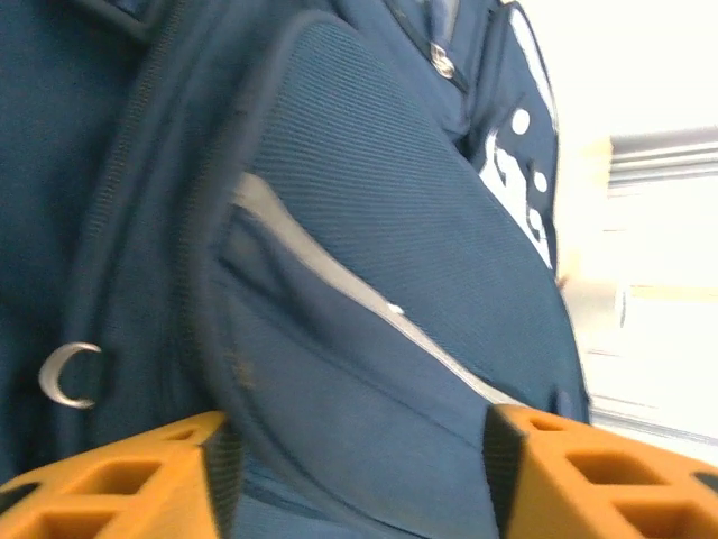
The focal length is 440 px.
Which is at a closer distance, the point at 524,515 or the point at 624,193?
the point at 524,515

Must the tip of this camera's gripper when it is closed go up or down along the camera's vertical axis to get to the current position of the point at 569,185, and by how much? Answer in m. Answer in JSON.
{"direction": "up", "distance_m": 0.150}

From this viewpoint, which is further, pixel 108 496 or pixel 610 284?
pixel 610 284

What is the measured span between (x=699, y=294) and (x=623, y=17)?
0.447m

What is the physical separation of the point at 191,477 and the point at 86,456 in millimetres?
18

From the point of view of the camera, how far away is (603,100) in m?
0.774

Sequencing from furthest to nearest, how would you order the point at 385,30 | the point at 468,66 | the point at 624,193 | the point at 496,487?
the point at 624,193 > the point at 468,66 > the point at 385,30 > the point at 496,487

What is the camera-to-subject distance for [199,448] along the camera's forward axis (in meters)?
0.073

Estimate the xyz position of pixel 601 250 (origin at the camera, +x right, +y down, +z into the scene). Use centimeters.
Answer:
(46.7, -3.0, 81.9)

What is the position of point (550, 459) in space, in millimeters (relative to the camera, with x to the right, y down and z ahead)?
(30, 30, 67)

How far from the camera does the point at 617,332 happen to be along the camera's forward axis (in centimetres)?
56.4

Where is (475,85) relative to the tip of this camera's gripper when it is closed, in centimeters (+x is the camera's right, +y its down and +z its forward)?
(7.2, -14.3, 16.8)

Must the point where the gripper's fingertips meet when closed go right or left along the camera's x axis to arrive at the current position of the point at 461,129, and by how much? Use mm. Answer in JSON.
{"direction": "right", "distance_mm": 59}

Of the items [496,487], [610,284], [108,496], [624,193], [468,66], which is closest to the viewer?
[108,496]

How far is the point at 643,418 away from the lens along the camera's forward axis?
0.692m

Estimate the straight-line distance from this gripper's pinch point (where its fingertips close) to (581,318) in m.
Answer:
0.570

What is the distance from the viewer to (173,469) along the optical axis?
0.219 feet

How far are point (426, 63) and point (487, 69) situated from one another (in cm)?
6.6

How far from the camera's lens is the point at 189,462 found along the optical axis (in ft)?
0.228

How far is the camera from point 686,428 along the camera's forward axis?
0.656 m

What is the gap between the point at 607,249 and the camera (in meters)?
0.814

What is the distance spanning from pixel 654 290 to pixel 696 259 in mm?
79

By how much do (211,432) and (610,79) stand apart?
864mm

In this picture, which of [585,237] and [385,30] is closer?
[385,30]

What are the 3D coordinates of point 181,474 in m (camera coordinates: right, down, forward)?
(-0.026, 0.032, 0.066)

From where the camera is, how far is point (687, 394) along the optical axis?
0.669 meters
